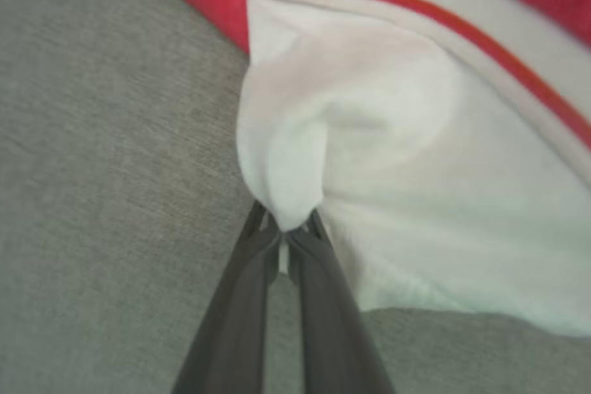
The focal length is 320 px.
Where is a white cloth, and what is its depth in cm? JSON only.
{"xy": [384, 141], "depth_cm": 9.7}
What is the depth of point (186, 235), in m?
0.109
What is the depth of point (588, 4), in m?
0.090
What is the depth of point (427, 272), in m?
0.101
